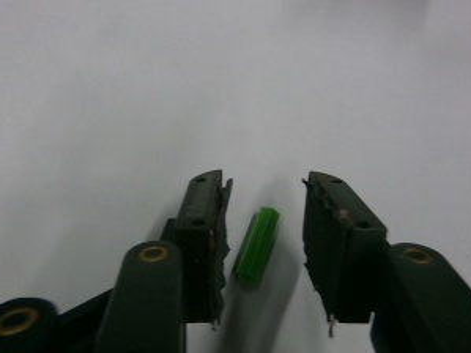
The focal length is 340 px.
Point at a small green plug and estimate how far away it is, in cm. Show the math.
Position in the image: (257, 245)
Opposite edges: (241, 287), (272, 208)
Apparent size = √((272 − 241)² + (287 − 208)²) = 85 px
Real size ≈ 2.8 cm
Depth = focal length × real size / apparent size = 340 × 2.8 / 85 = 11.2 cm
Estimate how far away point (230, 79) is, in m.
0.140
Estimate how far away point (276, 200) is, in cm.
12.2
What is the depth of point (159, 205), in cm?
11.6
